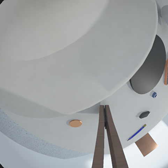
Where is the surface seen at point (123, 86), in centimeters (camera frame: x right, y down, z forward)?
(5.1, 0.4, 9.0)

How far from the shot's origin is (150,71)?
8.1 cm

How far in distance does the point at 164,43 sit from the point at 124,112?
15.2 centimetres

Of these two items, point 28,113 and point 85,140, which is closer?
point 28,113

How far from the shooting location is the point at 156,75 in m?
0.088

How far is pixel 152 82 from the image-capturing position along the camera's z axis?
0.093 m

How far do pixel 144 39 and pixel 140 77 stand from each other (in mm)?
55

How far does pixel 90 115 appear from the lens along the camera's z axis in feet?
0.339

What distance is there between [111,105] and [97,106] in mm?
21

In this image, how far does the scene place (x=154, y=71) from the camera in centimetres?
8.3

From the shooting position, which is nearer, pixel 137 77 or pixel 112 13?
pixel 112 13

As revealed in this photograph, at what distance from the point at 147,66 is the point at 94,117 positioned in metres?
0.108

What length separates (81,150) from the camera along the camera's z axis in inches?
7.23

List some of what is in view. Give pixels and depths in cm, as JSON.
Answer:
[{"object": "coaster", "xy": [150, 69], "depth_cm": 7.9}, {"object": "coin", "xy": [75, 123], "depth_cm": 10.3}, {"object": "plug", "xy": [144, 114], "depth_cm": 13.2}, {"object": "nut", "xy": [154, 94], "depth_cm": 11.1}, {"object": "pen", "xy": [137, 132], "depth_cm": 21.0}]

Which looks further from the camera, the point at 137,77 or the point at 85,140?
the point at 85,140

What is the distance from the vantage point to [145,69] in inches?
3.08

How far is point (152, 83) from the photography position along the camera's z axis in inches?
3.71

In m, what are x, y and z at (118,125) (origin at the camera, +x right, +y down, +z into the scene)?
(0.070, 0.089, 0.136)
